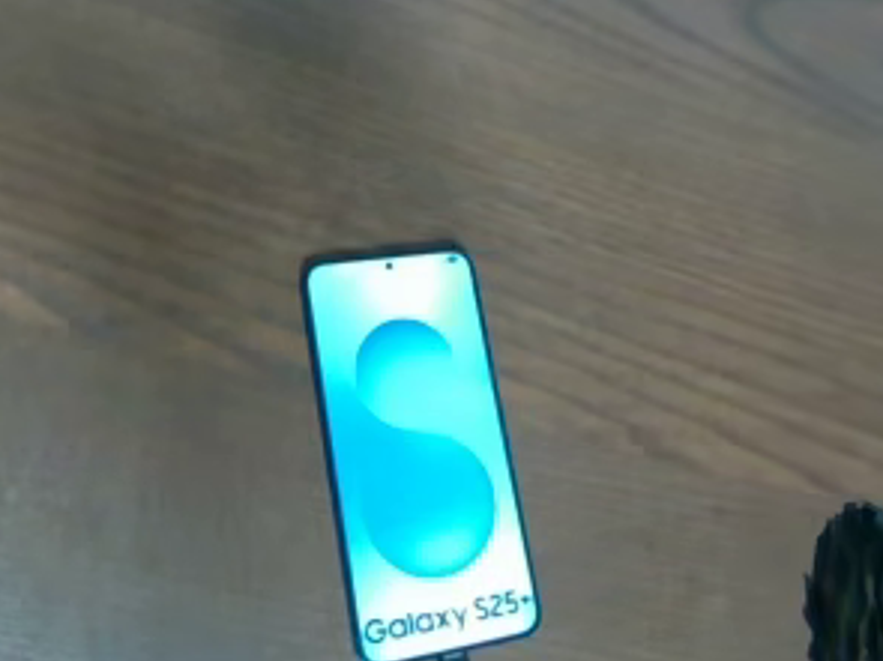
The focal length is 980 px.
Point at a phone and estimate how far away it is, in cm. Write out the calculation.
Location: (438, 575)
Edge pixels: (387, 251), (450, 649)
Size in the image = √((450 - 387)² + (649 - 251)²) = 403 px
Real size ≈ 15.8 cm
Distance = focal length · real size / size in the image = 980 · 15.8 / 403 = 38.4 cm
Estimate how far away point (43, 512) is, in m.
0.351
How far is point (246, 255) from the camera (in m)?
0.402
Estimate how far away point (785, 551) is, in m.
0.426
